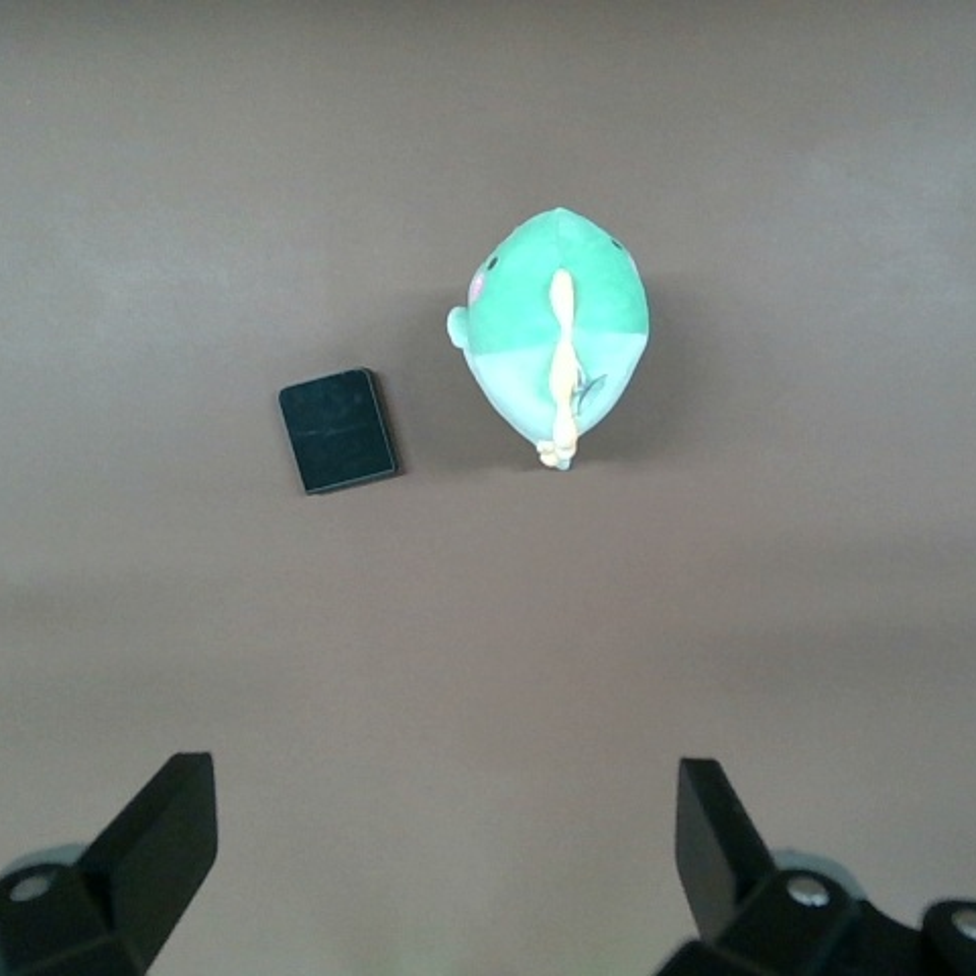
the plush dinosaur how wide
(in millimeters) Number only.
104
I want to know how far the plush dinosaur is from the camera. (in millimeters) Number only.
413
